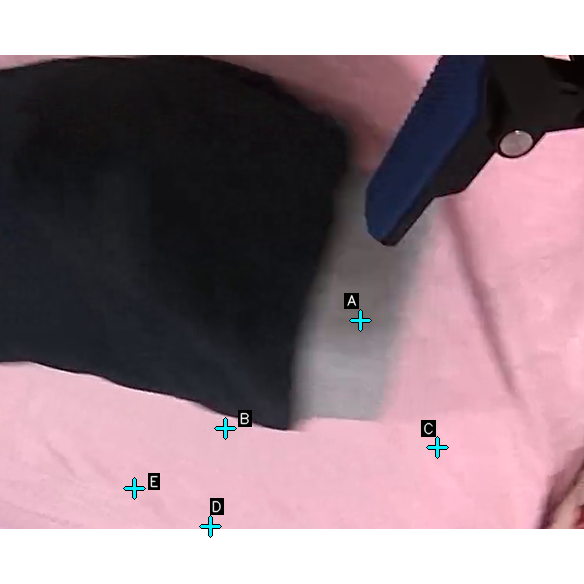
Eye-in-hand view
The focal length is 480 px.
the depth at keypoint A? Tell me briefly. In this image, the depth of keypoint A is roughly 170 mm.
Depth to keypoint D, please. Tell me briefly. In this image, the depth of keypoint D is roughly 305 mm.
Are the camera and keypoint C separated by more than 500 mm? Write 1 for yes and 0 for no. 0
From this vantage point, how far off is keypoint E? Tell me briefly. The distance between the lens and keypoint E is 295 mm.
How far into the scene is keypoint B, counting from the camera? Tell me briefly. The estimated depth of keypoint B from the camera is 269 mm.
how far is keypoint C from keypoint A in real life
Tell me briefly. Taking depth into account, keypoint A and keypoint C are 140 mm apart.
